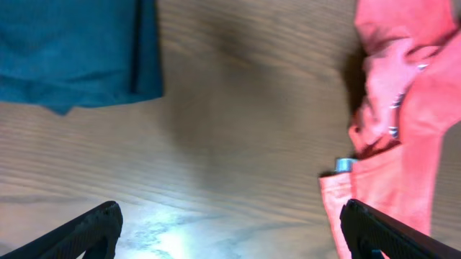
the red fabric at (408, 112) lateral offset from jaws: right: 24.3 centimetres
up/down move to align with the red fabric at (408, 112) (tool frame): down: 4.7 centimetres
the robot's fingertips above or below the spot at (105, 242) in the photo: above
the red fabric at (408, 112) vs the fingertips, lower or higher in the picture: higher
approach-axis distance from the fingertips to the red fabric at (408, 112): 22.7 centimetres
